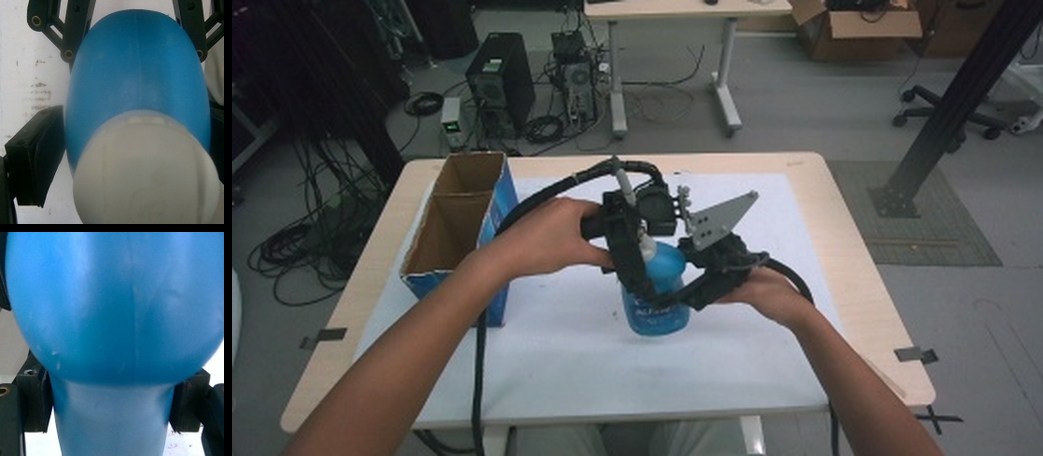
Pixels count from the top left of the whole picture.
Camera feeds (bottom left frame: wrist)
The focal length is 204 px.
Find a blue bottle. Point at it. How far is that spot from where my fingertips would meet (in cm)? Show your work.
Where the fingertips would meet: at (100, 355), depth ≈ 11.2 cm
Blue bottle: at (120, 311), depth ≈ 4.3 cm
Forward = object depth − fingertip depth = 4.3 − 11.2 = -6.9 cm
Right of the fingertips ≈ -0.1 cm
Down from the fingertips ≈ -1.3 cm
Distance = √(forward² + right² + down²) = √((-6.9)² + (-0.1)² + (-1.3)²) = 7.0 cm
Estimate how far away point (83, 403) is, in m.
0.063
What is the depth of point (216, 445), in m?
0.063
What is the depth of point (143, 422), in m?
0.067
